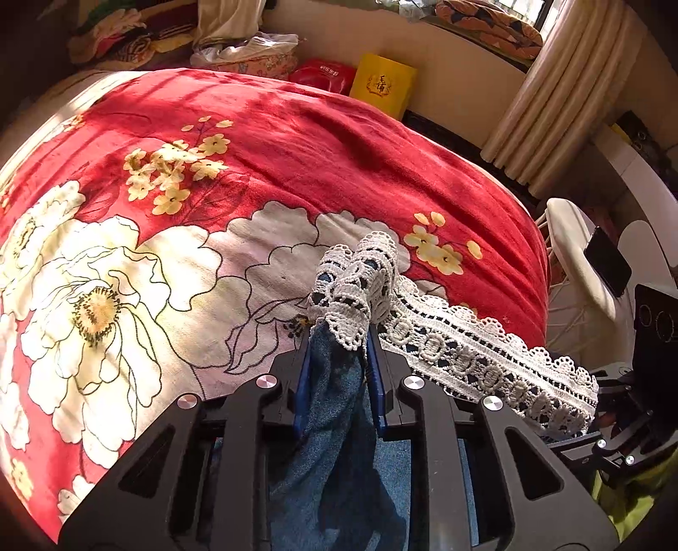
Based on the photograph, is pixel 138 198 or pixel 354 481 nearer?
pixel 354 481

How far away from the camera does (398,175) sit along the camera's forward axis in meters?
0.213

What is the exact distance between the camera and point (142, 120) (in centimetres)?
20.1

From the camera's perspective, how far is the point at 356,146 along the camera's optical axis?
0.215 meters

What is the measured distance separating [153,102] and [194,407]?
363 mm

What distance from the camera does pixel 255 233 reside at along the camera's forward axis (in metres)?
0.147

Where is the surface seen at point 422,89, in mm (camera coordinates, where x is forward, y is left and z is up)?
(1050, -431, 924)

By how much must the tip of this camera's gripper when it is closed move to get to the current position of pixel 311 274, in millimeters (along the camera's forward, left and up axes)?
(14, 14, 33)

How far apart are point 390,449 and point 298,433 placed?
59 millimetres

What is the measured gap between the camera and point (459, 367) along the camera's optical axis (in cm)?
11.4

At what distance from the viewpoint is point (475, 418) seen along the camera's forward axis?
2.47 inches

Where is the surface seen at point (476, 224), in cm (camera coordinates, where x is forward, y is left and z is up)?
(20.2, -12.0, 4.0)

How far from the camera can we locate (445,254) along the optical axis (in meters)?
0.175

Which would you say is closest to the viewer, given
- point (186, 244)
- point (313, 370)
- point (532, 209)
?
point (313, 370)

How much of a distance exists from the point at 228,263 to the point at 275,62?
4.153 ft

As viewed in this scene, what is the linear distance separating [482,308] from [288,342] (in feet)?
0.423

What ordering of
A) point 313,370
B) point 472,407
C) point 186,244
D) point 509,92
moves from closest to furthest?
point 472,407
point 313,370
point 186,244
point 509,92

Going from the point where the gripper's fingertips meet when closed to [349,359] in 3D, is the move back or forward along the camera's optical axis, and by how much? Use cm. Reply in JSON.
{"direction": "back", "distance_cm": 3.1}

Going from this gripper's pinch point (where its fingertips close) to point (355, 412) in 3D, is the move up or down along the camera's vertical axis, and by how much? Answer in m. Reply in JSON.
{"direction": "down", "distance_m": 0.025}

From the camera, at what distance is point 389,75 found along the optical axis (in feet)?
3.063

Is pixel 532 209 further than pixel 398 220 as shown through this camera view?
Yes

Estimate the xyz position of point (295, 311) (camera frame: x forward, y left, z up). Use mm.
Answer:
(131, 22, -21)

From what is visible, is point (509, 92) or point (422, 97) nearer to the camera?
point (509, 92)

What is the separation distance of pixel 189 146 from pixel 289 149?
88 millimetres

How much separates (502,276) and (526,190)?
123.6 cm

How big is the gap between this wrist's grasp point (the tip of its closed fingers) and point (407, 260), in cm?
7.0

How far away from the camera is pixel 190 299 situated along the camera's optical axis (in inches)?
4.78
